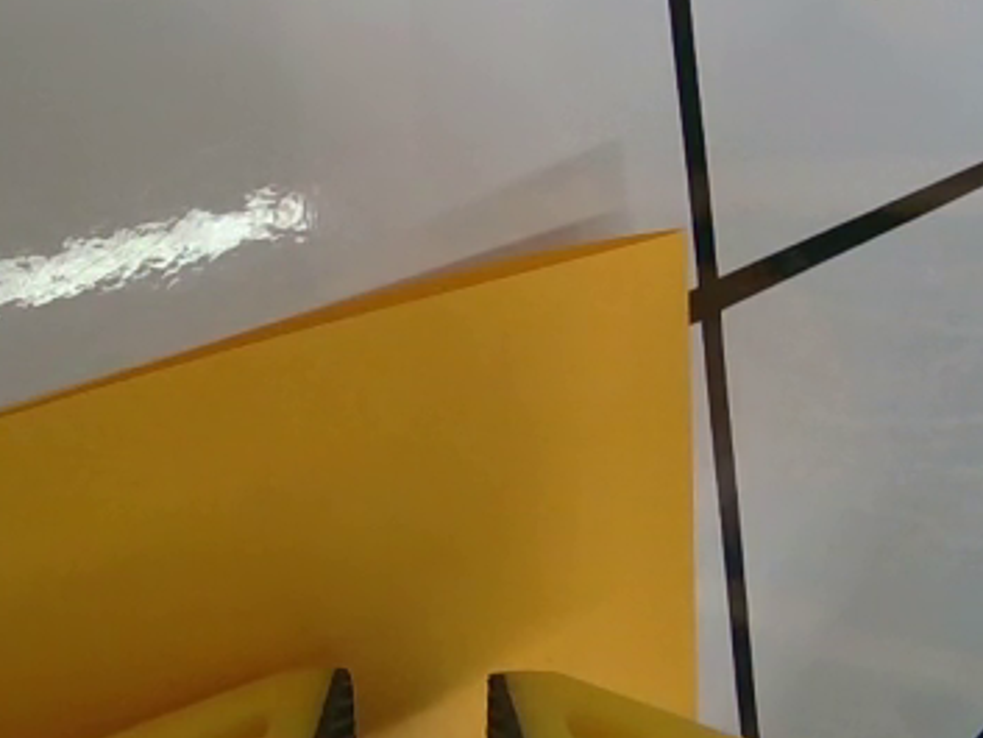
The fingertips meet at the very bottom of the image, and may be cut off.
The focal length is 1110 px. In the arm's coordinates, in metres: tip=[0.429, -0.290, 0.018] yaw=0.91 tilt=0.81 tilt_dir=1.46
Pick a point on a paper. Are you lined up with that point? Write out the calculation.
Paper: at (218, 511)
Going straight down, the gripper lands at: (387, 703)
Offset right in the image: about -0.017 m
Offset up in the image: about 0.020 m
Image right, in the arm's axes = (cos(yaw), sin(yaw)) = (cos(0.91), sin(0.91)) = (0.614, 0.790)
Image up, in the arm's axes = (-sin(yaw), cos(yaw)) = (-0.790, 0.614)
Move = offset right * image right + offset up * image up = -0.017 * (0.614, 0.790) + 0.020 * (-0.790, 0.614) = (-0.026, -0.001) m
Goal = tip + move = (0.429, -0.290) + (-0.026, -0.001) = (0.403, -0.291) m
Distance to move = sqrt((-0.026)^2 + (-0.001)^2) = 0.026 m
Lined up (within 0.02 m)? 0.026 >= 0.02, so no
